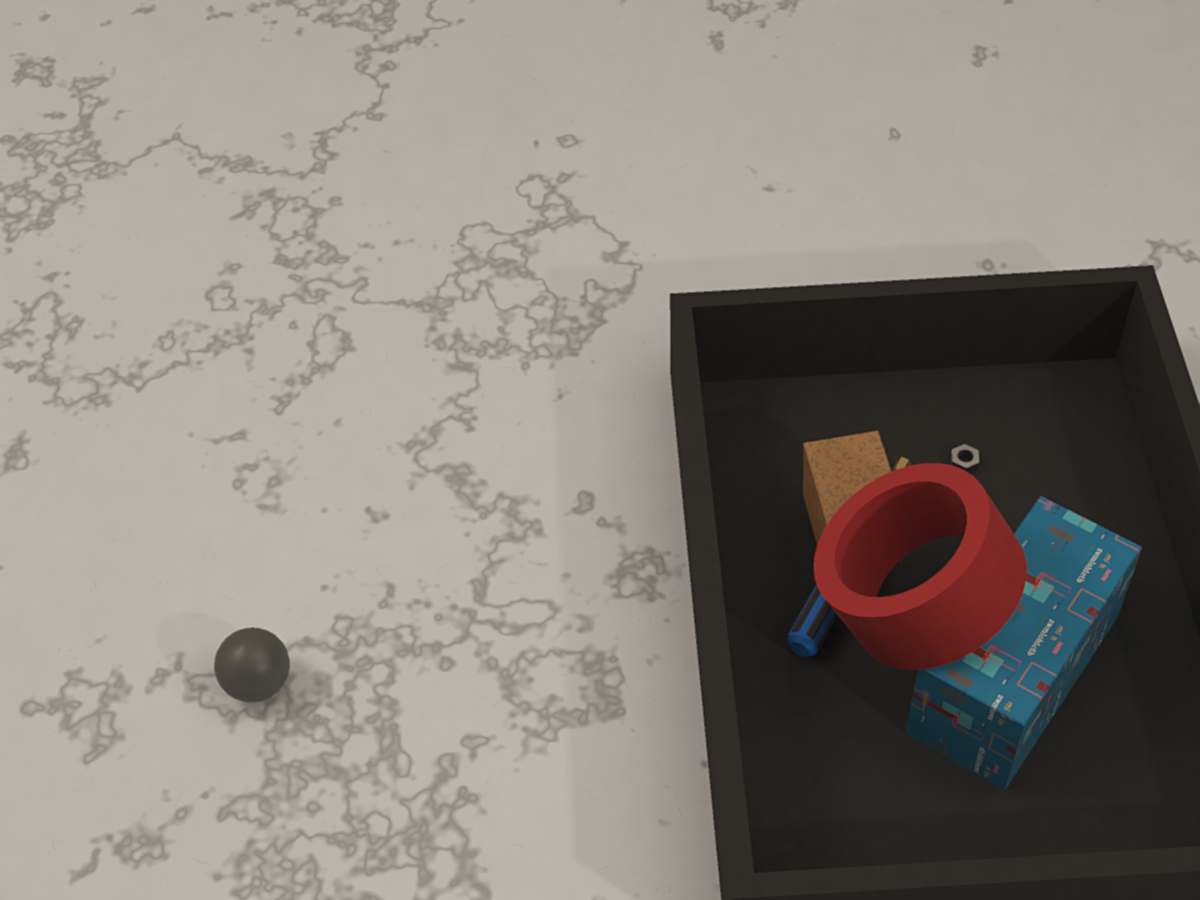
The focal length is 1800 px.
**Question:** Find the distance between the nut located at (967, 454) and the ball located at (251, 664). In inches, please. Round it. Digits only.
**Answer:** 18

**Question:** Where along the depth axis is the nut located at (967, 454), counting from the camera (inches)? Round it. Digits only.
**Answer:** 44

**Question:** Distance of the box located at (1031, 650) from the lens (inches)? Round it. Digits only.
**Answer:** 37

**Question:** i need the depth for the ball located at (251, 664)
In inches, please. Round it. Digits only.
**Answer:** 39

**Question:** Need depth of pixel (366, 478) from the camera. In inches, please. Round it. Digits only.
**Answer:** 44

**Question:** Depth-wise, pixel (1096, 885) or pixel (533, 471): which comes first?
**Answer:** pixel (1096, 885)

